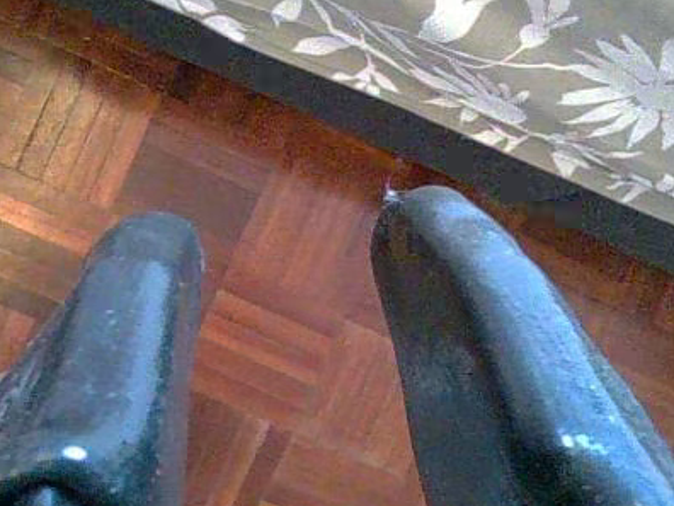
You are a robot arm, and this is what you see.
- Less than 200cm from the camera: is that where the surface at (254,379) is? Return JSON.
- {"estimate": true}
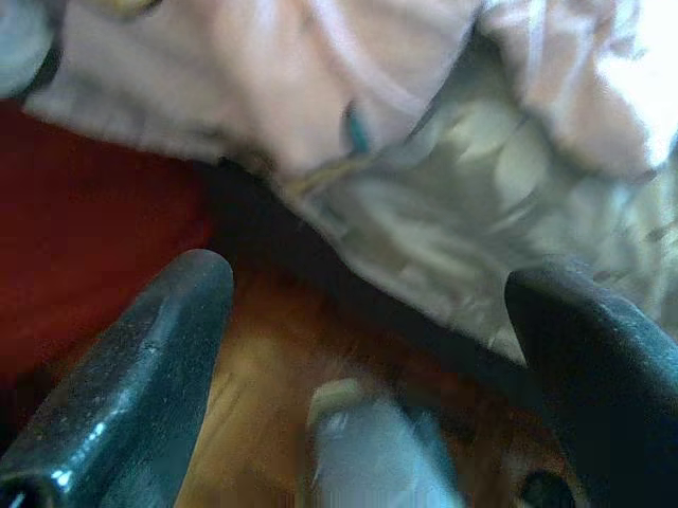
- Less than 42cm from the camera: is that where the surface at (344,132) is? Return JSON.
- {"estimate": true}
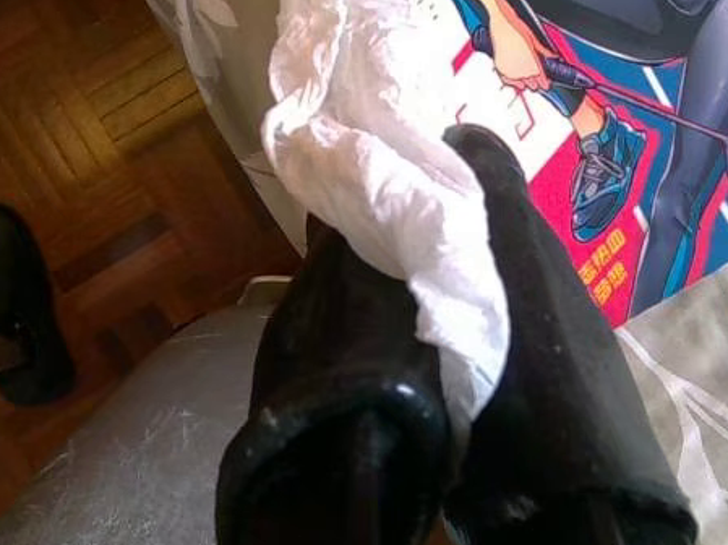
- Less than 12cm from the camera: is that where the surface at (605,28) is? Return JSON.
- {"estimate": false}
